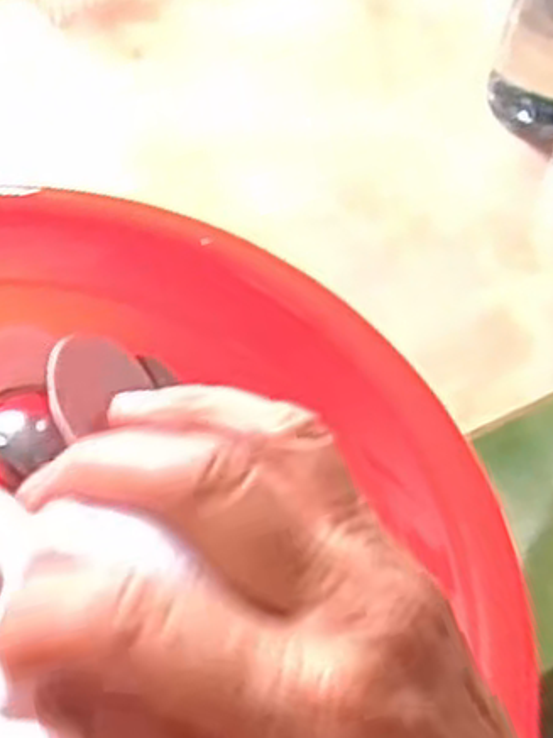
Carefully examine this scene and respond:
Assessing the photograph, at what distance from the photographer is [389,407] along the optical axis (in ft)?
1.345

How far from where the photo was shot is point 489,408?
20.43 inches

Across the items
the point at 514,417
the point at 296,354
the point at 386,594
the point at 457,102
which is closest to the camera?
the point at 386,594

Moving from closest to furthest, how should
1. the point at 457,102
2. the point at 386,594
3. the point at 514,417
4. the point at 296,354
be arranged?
the point at 386,594 → the point at 296,354 → the point at 514,417 → the point at 457,102

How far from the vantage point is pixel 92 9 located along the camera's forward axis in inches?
25.48

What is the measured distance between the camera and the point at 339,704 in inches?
9.15

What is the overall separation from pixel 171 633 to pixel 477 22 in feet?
1.617

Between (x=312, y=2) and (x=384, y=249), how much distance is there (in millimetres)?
164

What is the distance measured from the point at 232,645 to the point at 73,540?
0.043m

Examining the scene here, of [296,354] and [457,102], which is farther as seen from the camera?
[457,102]

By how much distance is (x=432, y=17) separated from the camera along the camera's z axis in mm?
653

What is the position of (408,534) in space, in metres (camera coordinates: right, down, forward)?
(0.040, 0.050, 0.397)

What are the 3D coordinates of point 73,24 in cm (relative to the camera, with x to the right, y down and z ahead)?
(-10.6, -17.9, 64.1)

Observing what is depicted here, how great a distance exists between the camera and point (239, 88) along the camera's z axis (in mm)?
628

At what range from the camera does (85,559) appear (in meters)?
0.255

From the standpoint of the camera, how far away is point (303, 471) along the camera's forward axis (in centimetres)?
27.7

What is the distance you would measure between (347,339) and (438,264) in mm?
158

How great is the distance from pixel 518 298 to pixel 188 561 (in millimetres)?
331

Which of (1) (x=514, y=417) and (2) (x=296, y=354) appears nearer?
(2) (x=296, y=354)

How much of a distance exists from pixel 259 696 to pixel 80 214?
0.238 meters

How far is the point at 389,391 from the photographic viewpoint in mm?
411

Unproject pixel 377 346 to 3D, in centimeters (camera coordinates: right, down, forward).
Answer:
(3.3, -0.8, 41.7)
